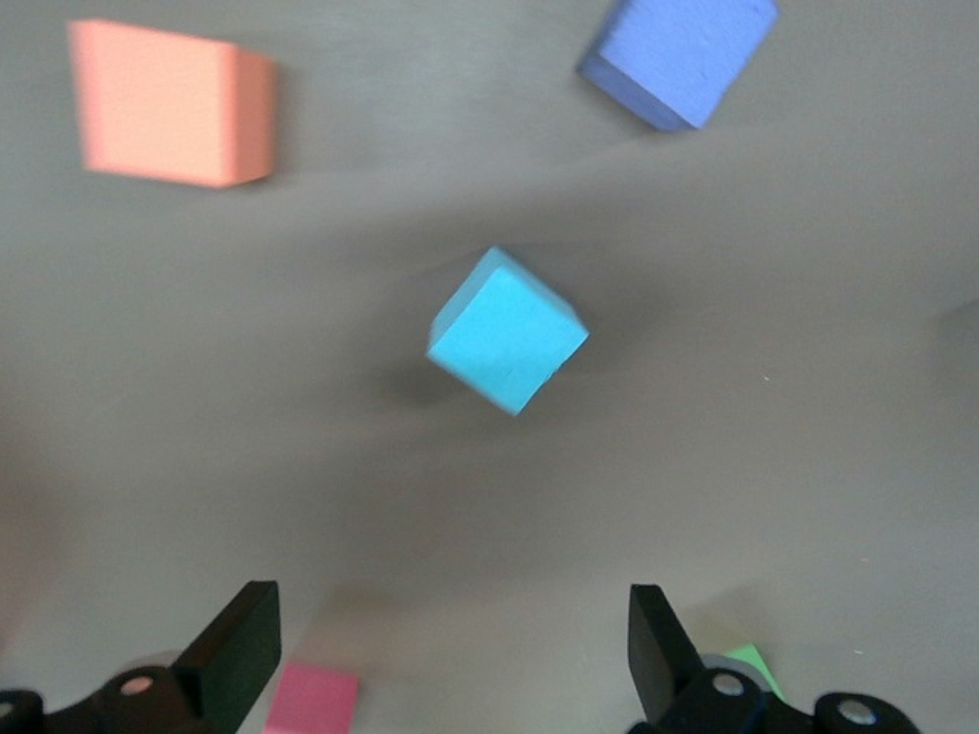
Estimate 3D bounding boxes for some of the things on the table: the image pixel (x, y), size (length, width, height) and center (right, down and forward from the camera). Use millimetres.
orange block: [152, 103]; [103, 60, 64]; [-162, -127, 286] mm

